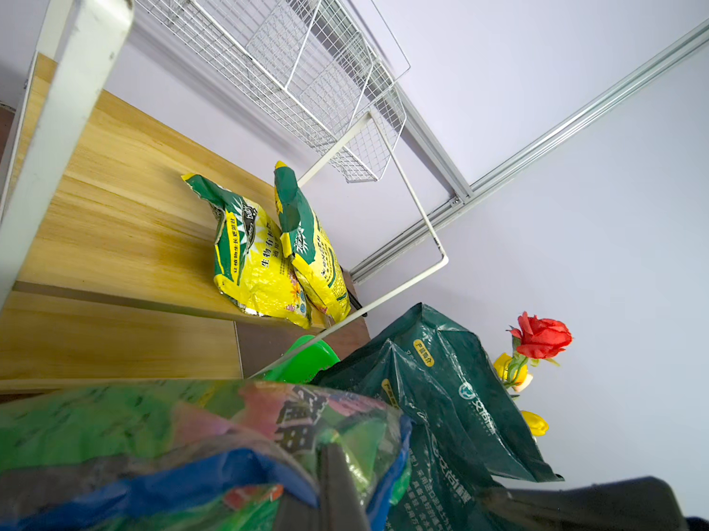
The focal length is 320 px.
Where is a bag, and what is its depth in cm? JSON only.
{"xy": [304, 239], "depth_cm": 28.6}
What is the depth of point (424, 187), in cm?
82.1
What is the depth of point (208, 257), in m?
0.285
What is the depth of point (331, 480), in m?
0.076
